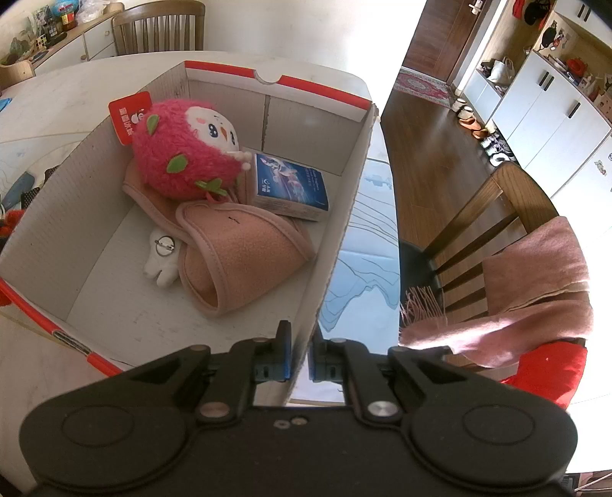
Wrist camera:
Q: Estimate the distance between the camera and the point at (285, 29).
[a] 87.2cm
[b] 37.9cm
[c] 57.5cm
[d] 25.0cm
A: [a]
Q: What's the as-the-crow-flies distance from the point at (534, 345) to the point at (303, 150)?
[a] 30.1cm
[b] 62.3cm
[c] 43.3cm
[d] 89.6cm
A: [c]
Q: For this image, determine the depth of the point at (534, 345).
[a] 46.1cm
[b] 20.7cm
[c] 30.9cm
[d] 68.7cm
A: [c]
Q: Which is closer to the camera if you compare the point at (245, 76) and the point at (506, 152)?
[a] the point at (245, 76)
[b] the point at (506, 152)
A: [a]
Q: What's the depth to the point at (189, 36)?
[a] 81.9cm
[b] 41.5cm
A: [a]
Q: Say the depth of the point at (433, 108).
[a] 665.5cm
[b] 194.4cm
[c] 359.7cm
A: [b]
